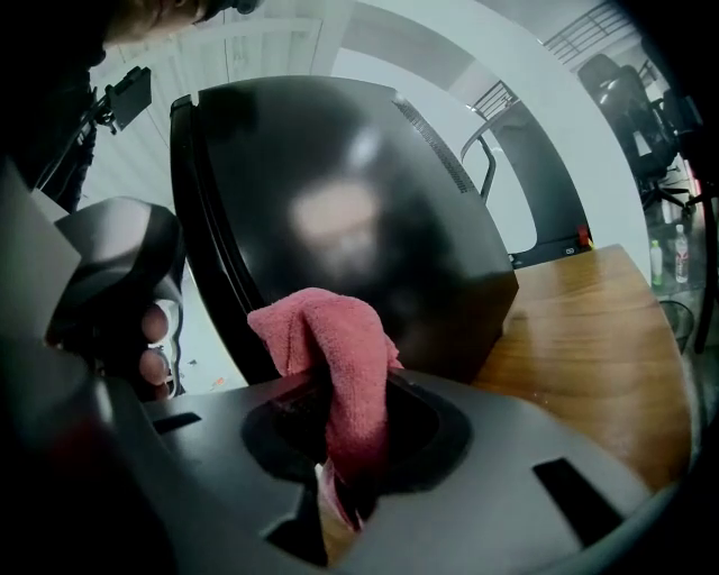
The estimated depth of point (x=300, y=345) from the camera is 94 mm.
The distance of point (x=342, y=343) from point (x=300, y=345) is about 30 mm.
Seen from the camera, point (x=362, y=403) lies at a depth of 74 mm.
Ranking point (x=342, y=343) and point (x=442, y=133) by depth, the farther comes out as point (x=442, y=133).
Point (x=362, y=403) and point (x=444, y=134) sit about 2339 mm from each other.
Point (x=342, y=350) lies at roughly 79 mm from the camera.
Out of point (x=444, y=134) and point (x=243, y=392), the one further from the camera is point (x=444, y=134).
Taking depth into account, point (x=243, y=392) and point (x=442, y=133) are 2333 mm apart.
